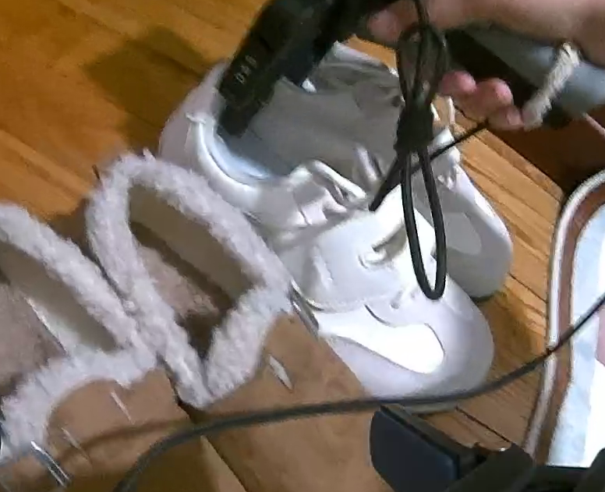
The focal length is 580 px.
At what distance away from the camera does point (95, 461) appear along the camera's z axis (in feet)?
0.67

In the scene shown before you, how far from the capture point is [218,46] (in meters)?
0.44

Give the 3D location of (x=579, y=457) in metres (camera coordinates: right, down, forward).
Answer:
(0.208, 0.145, 0.370)

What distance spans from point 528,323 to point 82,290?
33.0cm

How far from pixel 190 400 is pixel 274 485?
56 millimetres

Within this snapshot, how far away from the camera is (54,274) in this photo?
215mm

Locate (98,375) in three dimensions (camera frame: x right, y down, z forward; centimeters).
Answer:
(-7.7, 4.9, 20.9)

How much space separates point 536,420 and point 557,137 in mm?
250

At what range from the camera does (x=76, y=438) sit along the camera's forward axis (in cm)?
20.0

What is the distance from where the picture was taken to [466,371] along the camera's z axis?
349 mm

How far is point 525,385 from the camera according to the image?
1.268 feet

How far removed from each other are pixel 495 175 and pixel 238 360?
333 mm

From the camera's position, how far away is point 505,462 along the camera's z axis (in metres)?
0.09

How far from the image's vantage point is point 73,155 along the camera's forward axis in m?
0.34

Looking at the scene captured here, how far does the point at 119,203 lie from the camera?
0.764ft

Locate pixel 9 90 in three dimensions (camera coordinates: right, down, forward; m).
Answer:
(-0.194, -0.110, 0.352)

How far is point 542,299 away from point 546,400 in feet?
0.28

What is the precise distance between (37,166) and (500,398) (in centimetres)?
33.5
